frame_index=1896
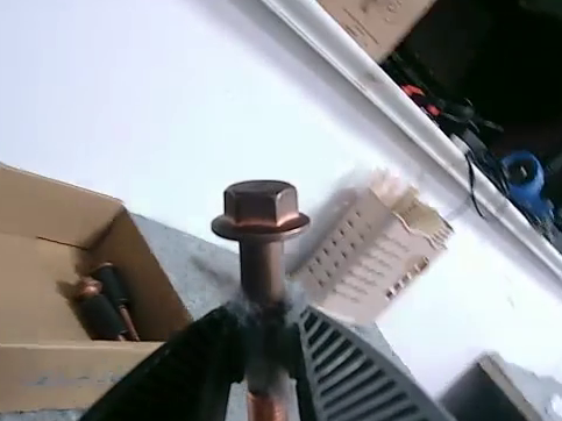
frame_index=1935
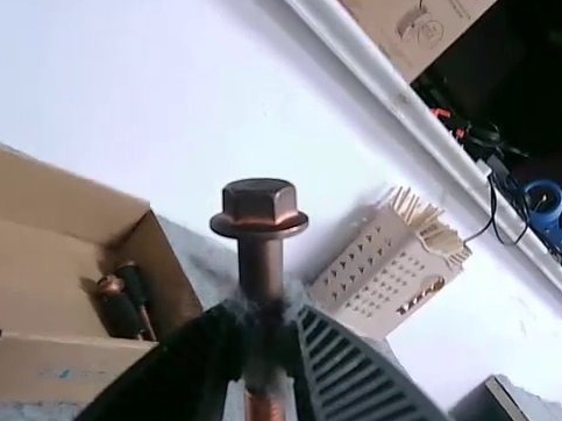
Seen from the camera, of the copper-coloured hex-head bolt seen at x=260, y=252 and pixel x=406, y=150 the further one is pixel x=406, y=150.
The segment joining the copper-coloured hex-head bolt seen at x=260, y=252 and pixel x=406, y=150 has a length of 55.6 cm.
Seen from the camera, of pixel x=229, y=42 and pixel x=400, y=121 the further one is pixel x=400, y=121.
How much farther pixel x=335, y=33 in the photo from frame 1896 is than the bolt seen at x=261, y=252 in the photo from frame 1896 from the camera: 37.8 cm.
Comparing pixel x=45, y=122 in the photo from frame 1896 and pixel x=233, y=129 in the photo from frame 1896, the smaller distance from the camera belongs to pixel x=45, y=122 in the photo from frame 1896.
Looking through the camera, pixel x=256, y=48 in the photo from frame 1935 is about 48.1 cm away.
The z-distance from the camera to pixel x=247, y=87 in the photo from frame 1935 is 50.0 cm.
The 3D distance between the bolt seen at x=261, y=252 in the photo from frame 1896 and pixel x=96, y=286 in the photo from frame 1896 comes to 27.7 cm.
